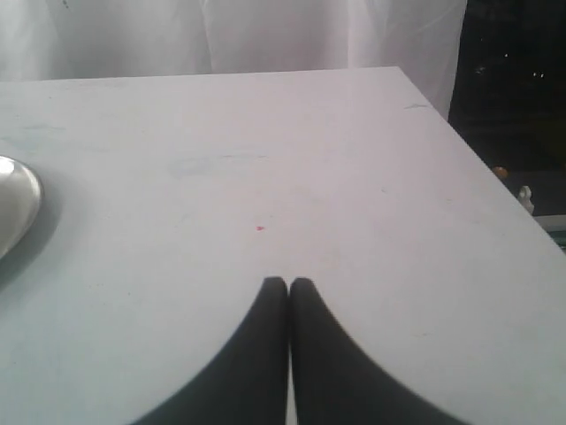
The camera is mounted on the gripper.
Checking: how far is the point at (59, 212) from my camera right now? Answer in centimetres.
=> 39.6 centimetres
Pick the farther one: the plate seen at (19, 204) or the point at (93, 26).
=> the point at (93, 26)
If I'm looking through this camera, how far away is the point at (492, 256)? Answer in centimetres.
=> 35.0 centimetres
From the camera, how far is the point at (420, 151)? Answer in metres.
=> 0.478 metres
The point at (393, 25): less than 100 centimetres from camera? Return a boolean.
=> true
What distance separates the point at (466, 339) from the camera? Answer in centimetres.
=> 28.9 centimetres
